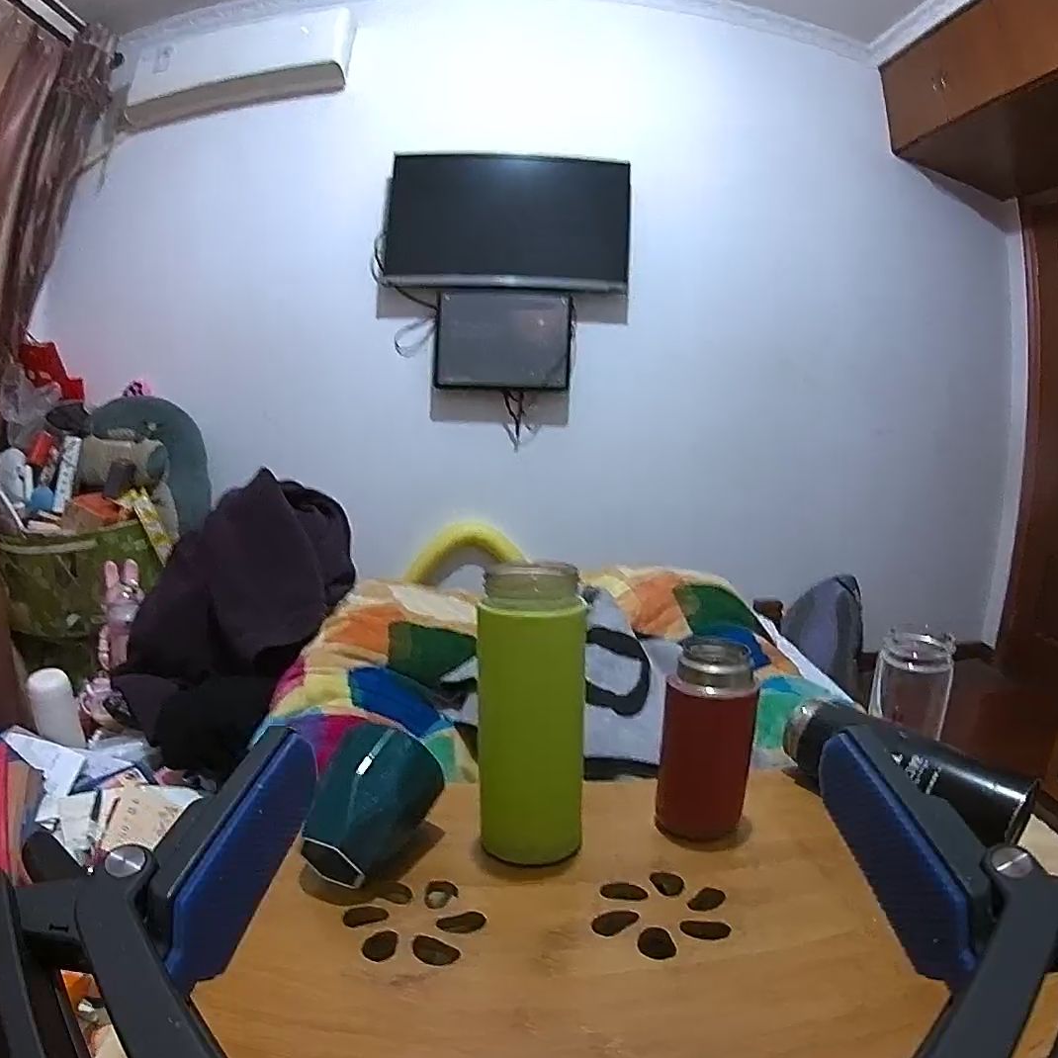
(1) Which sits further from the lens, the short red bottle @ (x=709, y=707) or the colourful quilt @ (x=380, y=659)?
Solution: The colourful quilt is more distant.
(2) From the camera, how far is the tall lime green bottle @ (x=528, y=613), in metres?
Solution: The depth is 0.323m.
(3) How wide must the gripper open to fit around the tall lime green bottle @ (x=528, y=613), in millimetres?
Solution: 60mm wide.
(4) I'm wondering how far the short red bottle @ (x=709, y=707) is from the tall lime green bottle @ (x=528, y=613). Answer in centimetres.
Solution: Approximately 12.9cm.
